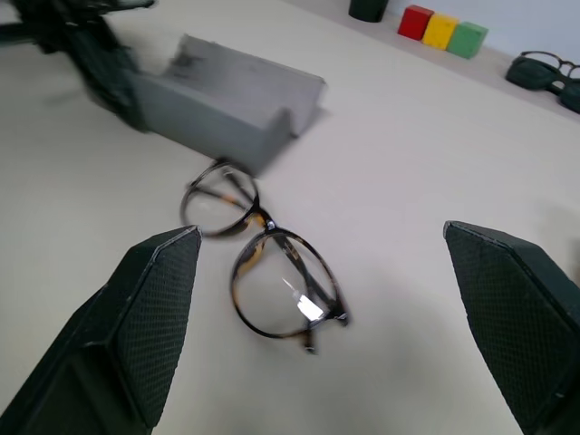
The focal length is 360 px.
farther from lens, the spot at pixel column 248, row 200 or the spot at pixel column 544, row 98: The spot at pixel column 544, row 98.
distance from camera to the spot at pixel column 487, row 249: 8.0 centimeters.
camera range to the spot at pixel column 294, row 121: 28.5 centimeters.
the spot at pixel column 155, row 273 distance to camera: 7.2 centimeters.
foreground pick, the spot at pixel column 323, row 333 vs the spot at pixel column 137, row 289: The spot at pixel column 137, row 289.
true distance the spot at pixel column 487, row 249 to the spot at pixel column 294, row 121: 22.4 centimeters.
